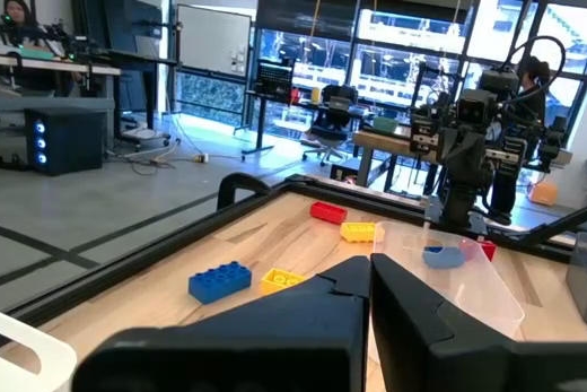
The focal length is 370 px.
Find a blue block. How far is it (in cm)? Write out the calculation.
Pixel: (216, 282)
Edges: (191, 293), (248, 270)
Size in pixels = sqrt((248 - 191)^2 + (293 - 270)^2) = 61 px
Real size ≈ 6.8 cm
Depth = focal length * real size / size in pixels = 370 * 6.8 / 61 = 41.2 cm
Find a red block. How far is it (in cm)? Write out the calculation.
Pixel: (324, 212)
Edges: (310, 207), (345, 218)
Size in pixels = sqrt((345 - 310)^2 + (218 - 207)^2) = 37 px
Real size ≈ 7.1 cm
Depth = focal length * real size / size in pixels = 370 * 7.1 / 37 = 71.0 cm
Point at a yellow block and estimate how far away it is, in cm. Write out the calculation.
Pixel: (357, 232)
Edges: (341, 232), (374, 232)
Size in pixels = 374 - 341 = 33 px
Real size ≈ 5.8 cm
Depth = focal length * real size / size in pixels = 370 * 5.8 / 33 = 65.0 cm
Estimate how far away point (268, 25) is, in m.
4.342
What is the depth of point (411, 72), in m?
3.985
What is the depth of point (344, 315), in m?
0.062
